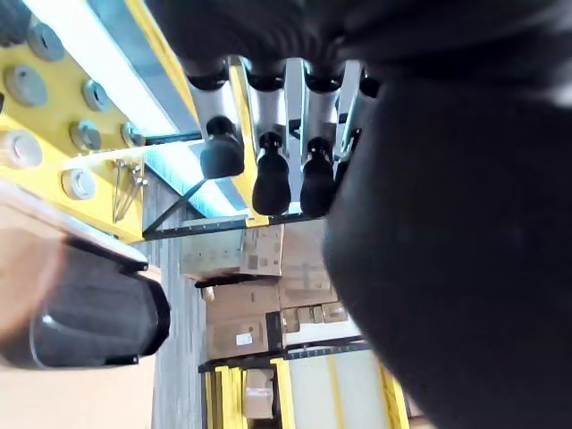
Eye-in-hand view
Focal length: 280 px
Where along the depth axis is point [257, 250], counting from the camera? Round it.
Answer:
171 cm.
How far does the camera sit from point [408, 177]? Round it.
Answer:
6 cm.
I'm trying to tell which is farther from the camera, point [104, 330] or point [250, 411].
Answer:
Point [250, 411].
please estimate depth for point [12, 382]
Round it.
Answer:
28 cm.
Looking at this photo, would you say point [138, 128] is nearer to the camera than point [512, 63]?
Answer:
No.
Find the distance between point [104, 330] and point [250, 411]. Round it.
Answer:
167 cm.
